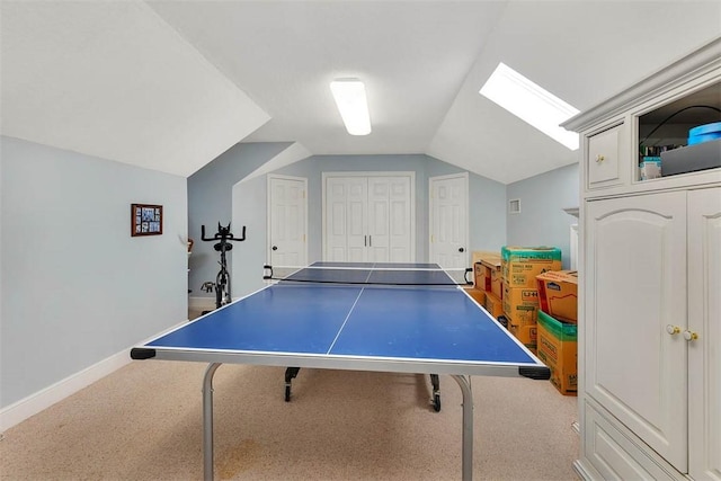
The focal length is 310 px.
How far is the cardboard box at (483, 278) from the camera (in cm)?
421.5
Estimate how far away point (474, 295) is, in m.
4.12
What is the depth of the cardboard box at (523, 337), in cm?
299.2
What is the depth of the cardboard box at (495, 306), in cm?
368.4
